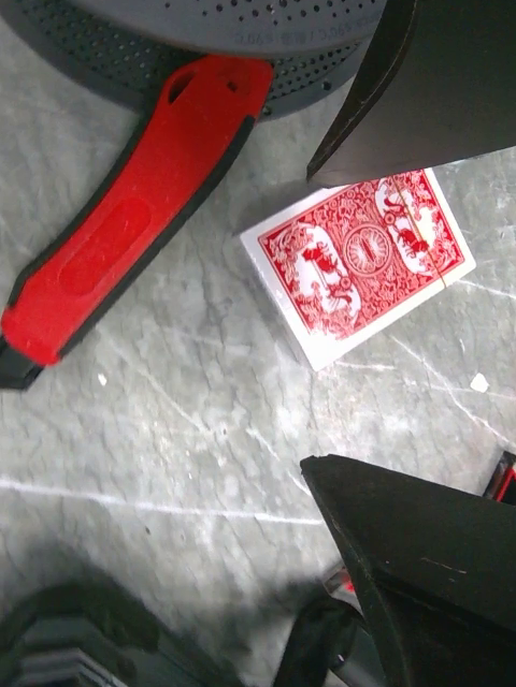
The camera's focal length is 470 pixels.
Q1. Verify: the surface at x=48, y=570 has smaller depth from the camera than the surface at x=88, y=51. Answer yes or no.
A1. No

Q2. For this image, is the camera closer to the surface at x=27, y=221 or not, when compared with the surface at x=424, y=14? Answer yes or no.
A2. No

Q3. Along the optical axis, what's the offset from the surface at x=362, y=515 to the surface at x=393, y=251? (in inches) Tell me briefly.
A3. By about 3.3 inches.

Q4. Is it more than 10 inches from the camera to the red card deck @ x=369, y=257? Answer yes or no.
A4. No

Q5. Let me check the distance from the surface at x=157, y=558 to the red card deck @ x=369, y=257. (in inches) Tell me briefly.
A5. It comes to 6.3 inches.

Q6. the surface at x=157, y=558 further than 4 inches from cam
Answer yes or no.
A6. Yes

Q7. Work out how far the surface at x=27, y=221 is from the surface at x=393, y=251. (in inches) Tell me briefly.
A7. I'd say 5.9 inches.

